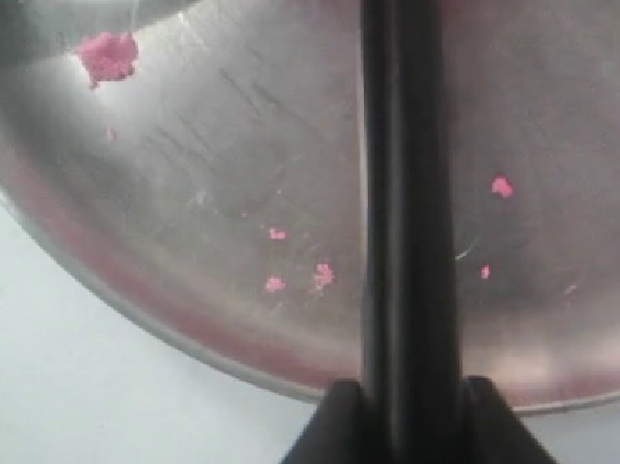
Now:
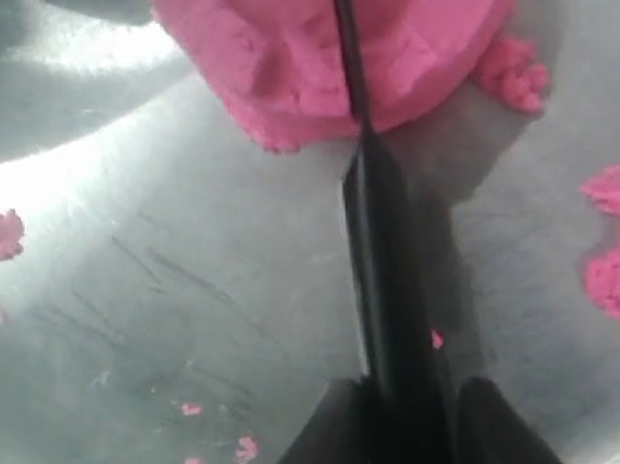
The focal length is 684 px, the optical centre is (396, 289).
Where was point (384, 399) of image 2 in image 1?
on the gripper
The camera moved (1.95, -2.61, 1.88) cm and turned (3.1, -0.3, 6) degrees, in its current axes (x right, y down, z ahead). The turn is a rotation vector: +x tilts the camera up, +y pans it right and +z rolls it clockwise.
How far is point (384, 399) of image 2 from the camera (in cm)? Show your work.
In image 1: it moves with the camera, so can't triangulate
Depth by eye ≈ 10.9 cm
